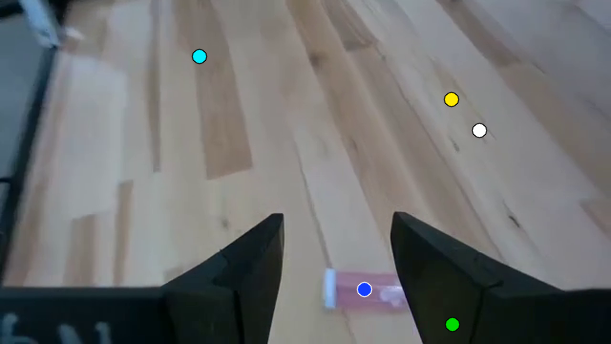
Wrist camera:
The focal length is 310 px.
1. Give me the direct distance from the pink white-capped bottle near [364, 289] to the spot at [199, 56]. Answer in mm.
330 millimetres.
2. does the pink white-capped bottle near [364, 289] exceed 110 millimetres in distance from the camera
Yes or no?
Yes.
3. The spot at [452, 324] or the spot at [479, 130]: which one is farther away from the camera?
The spot at [479, 130].
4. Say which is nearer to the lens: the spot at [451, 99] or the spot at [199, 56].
The spot at [451, 99].
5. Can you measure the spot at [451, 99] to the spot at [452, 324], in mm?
278 millimetres.
